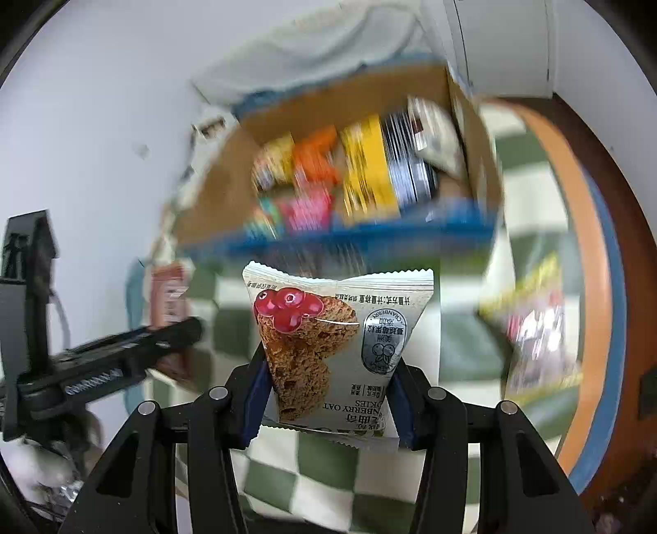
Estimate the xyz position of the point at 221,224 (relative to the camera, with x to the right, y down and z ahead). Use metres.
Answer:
(-0.154, -0.081, 0.343)

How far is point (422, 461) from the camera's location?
0.642ft

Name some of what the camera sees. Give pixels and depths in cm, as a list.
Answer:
- white cranberry oat cookie packet [345, 325]: 8.5 cm
- loose yellow-edged snack packet [537, 325]: 17.3 cm
- checkered cloth [464, 349]: 20.3 cm

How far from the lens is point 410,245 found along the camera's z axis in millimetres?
190

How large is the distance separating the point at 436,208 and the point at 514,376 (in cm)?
19.6

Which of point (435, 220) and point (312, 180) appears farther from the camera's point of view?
point (312, 180)

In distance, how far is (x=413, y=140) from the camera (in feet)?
0.84

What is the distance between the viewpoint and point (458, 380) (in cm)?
19.8

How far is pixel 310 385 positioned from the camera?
9.3 cm

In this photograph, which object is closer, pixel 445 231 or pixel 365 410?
pixel 365 410

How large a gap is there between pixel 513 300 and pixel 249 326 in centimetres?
31.7

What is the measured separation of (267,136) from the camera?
0.38 meters

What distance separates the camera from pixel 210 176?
12.81 inches

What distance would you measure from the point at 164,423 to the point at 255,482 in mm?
319

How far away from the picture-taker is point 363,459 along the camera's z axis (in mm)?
225

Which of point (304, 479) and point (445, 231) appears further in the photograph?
point (304, 479)

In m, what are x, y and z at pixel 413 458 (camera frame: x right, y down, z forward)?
(0.090, 0.183, 0.201)

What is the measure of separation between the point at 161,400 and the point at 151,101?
156.7 centimetres
